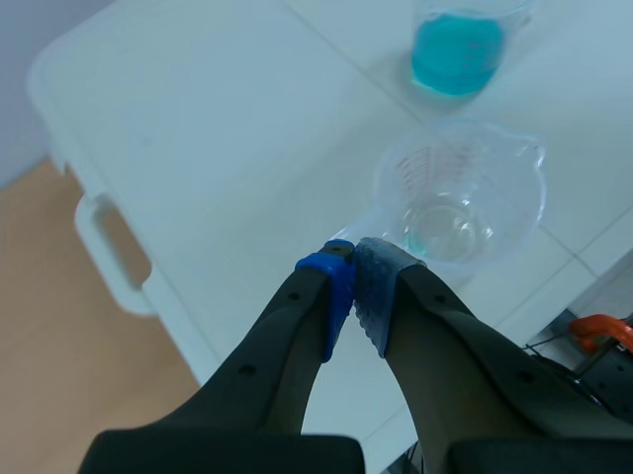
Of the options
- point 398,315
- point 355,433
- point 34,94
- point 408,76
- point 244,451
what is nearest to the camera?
point 244,451

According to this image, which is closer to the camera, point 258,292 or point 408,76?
point 258,292

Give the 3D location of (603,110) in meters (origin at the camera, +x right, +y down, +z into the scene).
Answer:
(0.238, -0.114, 0.323)

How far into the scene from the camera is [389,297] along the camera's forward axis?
10.8 cm

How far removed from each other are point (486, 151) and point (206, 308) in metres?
0.26

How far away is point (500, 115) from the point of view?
335 mm

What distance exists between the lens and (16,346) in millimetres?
557

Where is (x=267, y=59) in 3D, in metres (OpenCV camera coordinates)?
(-0.053, -0.188, 0.391)

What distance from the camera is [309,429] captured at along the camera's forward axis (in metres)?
0.27

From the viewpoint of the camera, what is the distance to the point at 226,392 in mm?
64

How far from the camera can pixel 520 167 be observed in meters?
0.31

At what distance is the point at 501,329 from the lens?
27.6cm

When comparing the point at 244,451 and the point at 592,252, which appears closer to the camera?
the point at 244,451

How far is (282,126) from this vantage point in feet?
1.19

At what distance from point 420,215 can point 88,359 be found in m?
0.50

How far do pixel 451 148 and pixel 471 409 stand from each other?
0.967 ft

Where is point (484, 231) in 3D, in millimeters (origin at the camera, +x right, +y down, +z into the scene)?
(128, -11, 301)

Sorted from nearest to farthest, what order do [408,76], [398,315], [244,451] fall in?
[244,451], [398,315], [408,76]

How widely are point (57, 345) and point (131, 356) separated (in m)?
0.12

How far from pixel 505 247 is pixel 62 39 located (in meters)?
0.52

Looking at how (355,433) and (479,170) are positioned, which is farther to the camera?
(479,170)

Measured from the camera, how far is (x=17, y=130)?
607mm

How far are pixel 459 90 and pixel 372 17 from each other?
131mm
